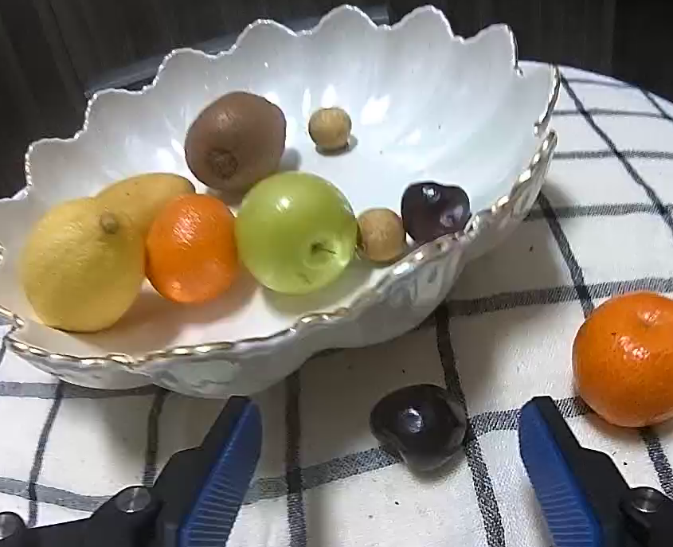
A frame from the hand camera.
- I want to know how far the surface at (464, 302) is from the camera. Use meters.
- 0.196 m
- How far is the surface at (309, 524) located from the surface at (159, 179) in meters?
- 0.188 m
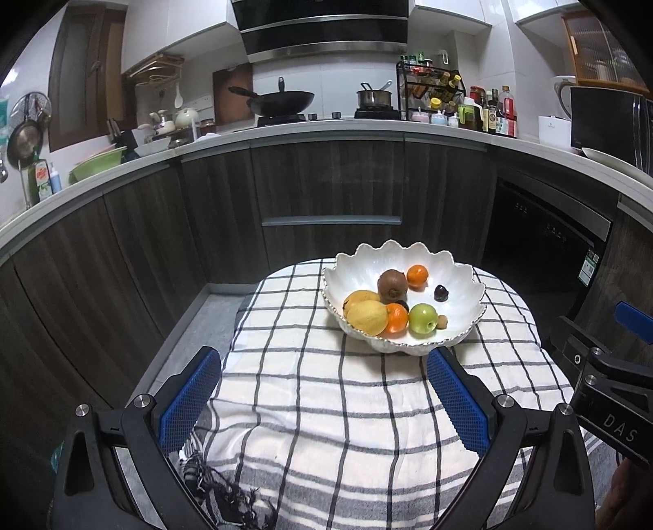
- I want to know how far the surface at (276, 166) is from the camera. Use meters.
- 0.902 m
- How far is the surface at (217, 213) located from the surface at (338, 466) in meters?
- 1.073 m
